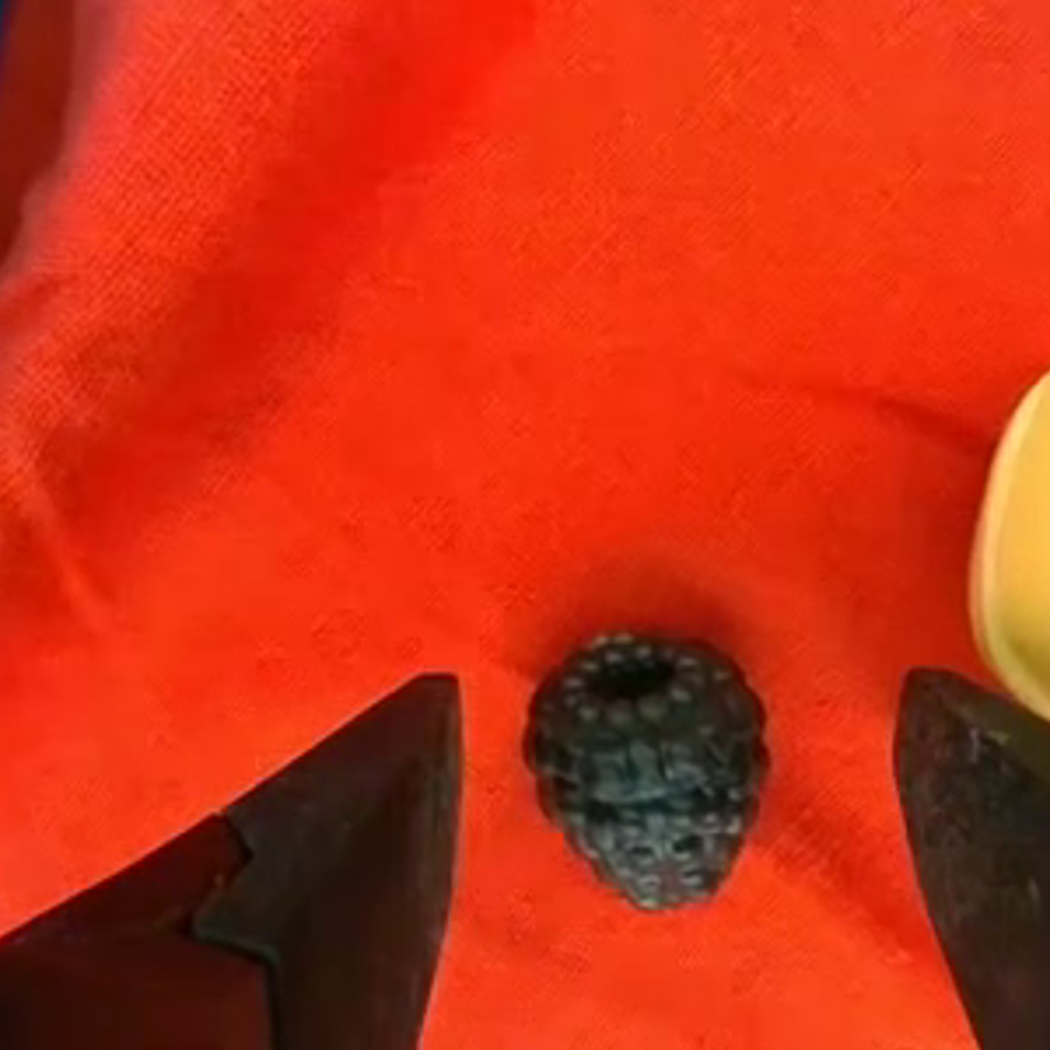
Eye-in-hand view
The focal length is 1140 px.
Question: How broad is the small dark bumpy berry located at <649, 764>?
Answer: 23 mm

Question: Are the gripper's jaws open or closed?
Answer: The gripper's jaws are open.

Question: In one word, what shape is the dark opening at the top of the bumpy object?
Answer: Round

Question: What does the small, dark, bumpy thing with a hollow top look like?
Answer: A blackberry or black raspberry

